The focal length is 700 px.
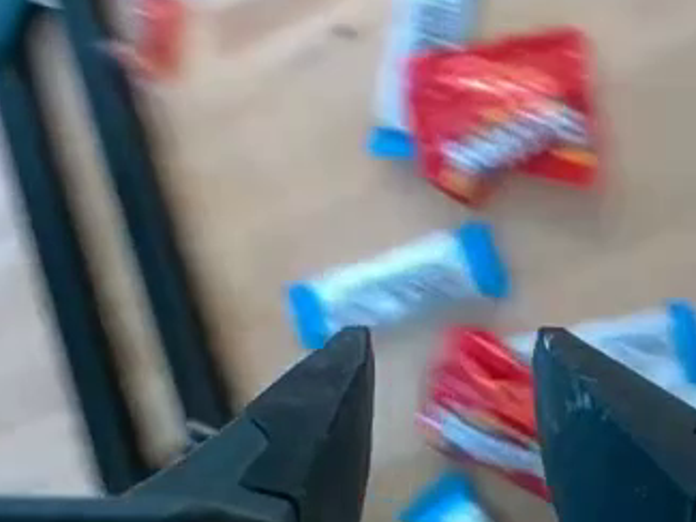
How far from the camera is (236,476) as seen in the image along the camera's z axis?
63 mm

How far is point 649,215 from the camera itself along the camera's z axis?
27.9cm

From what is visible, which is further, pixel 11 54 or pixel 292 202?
pixel 11 54

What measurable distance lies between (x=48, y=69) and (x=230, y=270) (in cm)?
15.9

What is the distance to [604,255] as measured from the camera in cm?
28.5

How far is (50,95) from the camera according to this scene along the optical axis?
388 mm

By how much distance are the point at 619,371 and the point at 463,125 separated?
222mm

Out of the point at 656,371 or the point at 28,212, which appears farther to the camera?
the point at 28,212

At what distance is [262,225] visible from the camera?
0.34m

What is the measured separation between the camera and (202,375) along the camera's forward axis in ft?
1.09

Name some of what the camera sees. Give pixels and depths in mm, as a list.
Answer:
- red packets (504,114): 290 mm
- blue-and-white bars (399,283): 305 mm

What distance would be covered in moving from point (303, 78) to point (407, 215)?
87 millimetres

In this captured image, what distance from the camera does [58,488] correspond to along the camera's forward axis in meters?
0.37

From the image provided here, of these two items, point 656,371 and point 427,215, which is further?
point 427,215

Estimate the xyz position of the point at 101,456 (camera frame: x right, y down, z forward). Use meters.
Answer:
(-0.119, 0.095, 0.347)

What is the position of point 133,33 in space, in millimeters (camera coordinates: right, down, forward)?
(-113, -121, 373)

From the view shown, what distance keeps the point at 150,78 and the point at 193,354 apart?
0.15 m

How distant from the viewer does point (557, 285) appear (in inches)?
11.46
